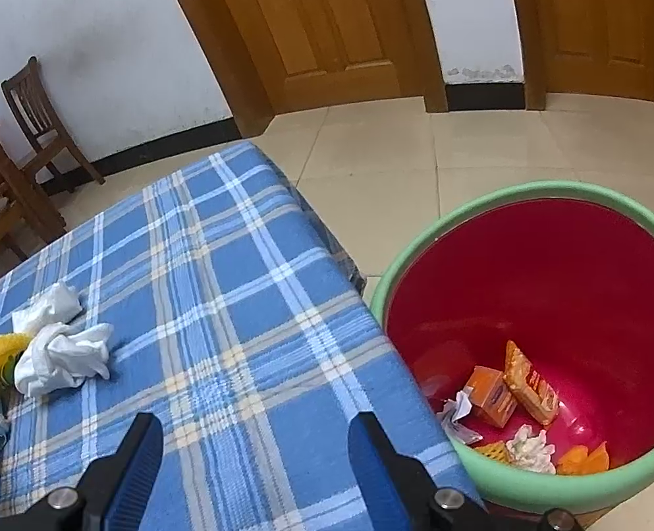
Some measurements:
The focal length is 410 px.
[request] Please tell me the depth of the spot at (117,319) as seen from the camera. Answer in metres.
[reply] 0.271 m
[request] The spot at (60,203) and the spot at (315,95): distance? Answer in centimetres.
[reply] 169.9 cm
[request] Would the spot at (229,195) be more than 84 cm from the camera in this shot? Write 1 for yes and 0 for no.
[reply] 0
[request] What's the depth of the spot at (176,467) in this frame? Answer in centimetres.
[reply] 17.3 cm
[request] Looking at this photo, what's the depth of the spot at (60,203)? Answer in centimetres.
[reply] 215.3 cm
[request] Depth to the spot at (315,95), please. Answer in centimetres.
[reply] 189.2 cm
